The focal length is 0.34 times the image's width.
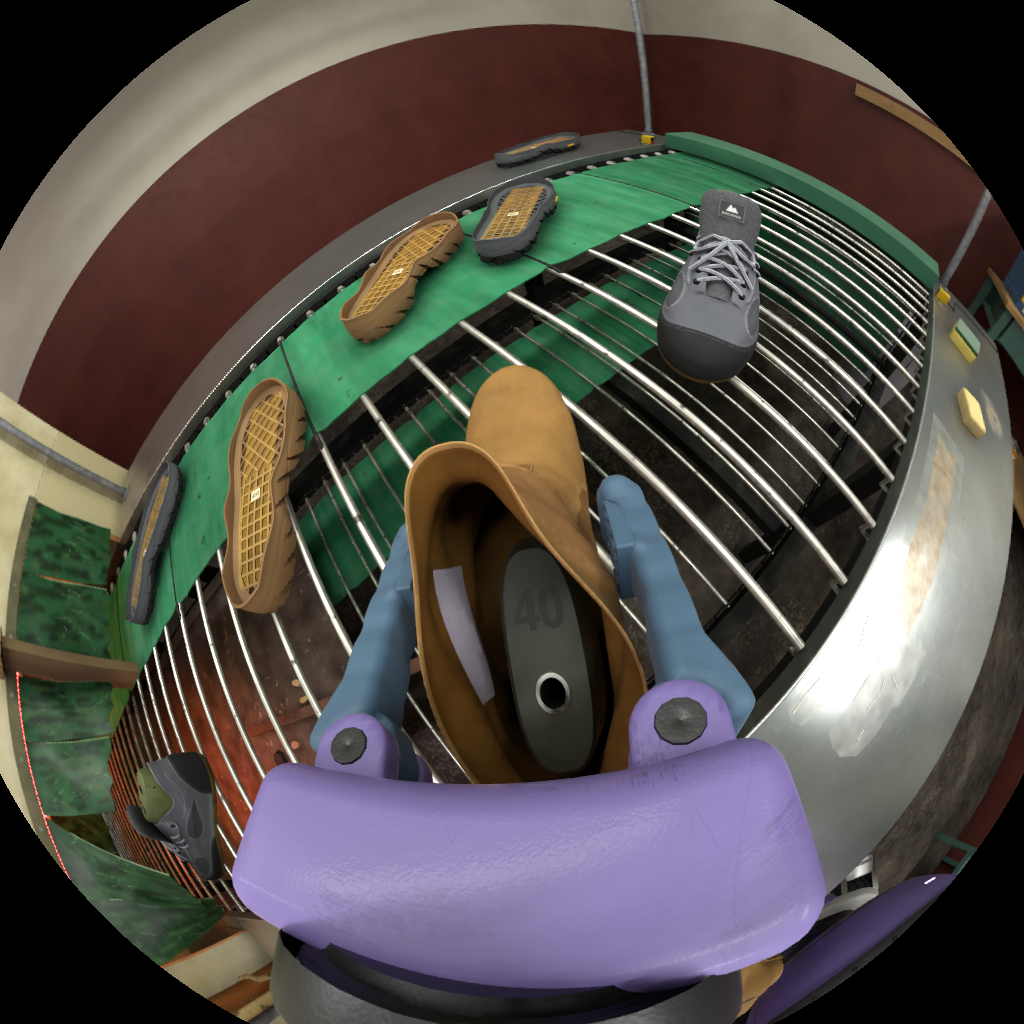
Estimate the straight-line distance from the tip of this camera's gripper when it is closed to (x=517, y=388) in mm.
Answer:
127

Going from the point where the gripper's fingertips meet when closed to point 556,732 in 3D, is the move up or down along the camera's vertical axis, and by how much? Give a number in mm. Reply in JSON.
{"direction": "down", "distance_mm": 66}

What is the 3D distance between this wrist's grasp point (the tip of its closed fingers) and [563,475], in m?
0.048

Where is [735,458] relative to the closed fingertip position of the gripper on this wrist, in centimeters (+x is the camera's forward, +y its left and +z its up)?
(10.7, -18.2, 5.2)

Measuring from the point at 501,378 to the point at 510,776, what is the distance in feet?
0.766

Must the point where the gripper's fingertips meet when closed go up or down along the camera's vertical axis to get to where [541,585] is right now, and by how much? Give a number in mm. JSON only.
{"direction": "down", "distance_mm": 18}

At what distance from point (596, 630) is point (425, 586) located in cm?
8.2

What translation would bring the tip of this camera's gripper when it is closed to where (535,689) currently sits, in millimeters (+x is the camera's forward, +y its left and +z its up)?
(-29, -6, -52)

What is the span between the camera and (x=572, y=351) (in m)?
0.777

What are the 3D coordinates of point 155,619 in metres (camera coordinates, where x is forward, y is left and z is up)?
(0.339, 0.599, -0.181)

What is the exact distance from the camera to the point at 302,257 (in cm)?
102.1

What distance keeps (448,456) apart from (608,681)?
0.115 m

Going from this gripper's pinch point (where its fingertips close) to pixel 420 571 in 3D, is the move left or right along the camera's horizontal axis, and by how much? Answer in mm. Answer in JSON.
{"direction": "left", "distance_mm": 28}

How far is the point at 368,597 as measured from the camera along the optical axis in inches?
41.98

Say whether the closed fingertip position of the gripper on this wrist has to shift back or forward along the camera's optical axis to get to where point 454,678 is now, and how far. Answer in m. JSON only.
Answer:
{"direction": "back", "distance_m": 0.036}

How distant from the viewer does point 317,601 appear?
0.629 m

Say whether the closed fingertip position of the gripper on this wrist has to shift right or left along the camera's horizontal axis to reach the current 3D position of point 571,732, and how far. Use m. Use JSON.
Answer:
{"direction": "right", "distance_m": 0.018}

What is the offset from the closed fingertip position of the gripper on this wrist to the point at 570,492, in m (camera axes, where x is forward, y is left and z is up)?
(0.022, -0.025, 0.017)

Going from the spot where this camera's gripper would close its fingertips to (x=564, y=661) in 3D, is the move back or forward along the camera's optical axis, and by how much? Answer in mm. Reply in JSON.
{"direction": "back", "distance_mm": 27}

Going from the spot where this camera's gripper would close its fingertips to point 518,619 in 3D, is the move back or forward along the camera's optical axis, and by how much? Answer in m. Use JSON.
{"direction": "back", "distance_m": 0.020}
